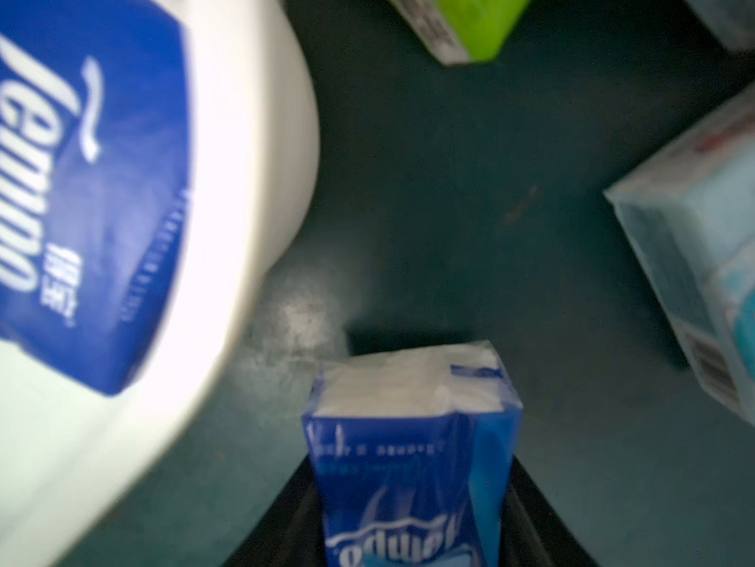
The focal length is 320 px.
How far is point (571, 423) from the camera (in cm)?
11.3
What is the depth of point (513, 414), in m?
0.07
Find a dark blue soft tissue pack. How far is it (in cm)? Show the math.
Pixel: (410, 420)
Edge pixels: (309, 454), (512, 454)
Size in the image = 512 - 309 = 203 px
Actual size ≈ 4.3 cm
Distance from the camera = focal length · actual size / size in the image = 320 · 4.3 / 203 = 6.8 cm
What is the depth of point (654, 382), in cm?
11.0
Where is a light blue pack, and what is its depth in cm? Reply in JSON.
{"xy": [731, 209], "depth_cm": 6.4}
